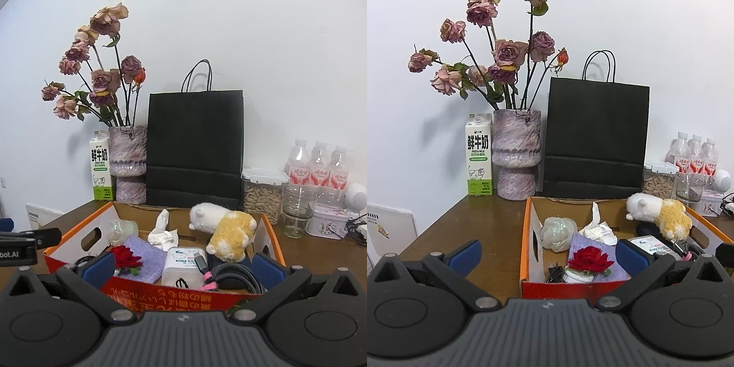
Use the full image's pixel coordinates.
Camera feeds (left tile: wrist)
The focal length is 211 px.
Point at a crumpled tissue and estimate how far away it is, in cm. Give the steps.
Position in the image: (163, 233)
Opposite edges: (155, 225), (178, 237)
Size in pixels = sqrt((178 - 155)^2 + (237 - 225)^2) = 26 px
True size: about 5.2 cm
Depth = focal length * true size / size in pixels = 211 * 5.2 / 26 = 42.2 cm
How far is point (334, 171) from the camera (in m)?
0.463
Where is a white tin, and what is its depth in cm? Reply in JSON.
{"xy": [182, 265], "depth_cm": 28.8}
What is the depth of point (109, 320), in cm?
5.2
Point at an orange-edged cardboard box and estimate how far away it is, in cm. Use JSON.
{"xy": [274, 240], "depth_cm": 29.9}
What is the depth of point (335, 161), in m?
0.464
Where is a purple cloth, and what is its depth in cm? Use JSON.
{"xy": [147, 254], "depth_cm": 35.7}
